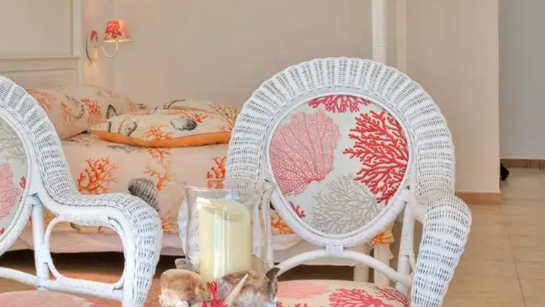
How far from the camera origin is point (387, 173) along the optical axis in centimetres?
252

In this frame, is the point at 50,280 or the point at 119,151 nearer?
the point at 50,280

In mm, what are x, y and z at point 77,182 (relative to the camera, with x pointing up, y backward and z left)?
(-123, -4032, 837)

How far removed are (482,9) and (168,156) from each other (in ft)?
10.0

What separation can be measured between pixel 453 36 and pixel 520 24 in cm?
216

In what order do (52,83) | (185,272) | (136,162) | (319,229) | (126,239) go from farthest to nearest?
(52,83)
(136,162)
(319,229)
(126,239)
(185,272)

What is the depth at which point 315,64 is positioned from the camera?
259 cm

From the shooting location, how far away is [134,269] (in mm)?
2089

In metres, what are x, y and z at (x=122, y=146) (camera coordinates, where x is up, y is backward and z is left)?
(0.03, -4.17, 0.66)

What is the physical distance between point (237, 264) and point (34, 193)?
97 cm

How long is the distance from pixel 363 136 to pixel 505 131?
618cm

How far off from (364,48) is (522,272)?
222 cm

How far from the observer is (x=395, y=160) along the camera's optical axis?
2.52 m

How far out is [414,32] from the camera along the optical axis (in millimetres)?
6429

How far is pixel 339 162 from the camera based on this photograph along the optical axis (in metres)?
2.53

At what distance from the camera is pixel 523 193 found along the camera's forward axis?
6.93m

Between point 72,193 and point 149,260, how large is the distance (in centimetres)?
35

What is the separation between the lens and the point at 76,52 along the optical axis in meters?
5.66

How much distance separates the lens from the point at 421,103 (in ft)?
8.32

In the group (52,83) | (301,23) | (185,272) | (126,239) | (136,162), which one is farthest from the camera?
(301,23)

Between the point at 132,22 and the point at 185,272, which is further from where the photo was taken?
the point at 132,22

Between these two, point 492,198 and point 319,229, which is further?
point 492,198

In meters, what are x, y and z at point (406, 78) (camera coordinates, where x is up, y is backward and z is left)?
(0.20, -2.59, -0.35)
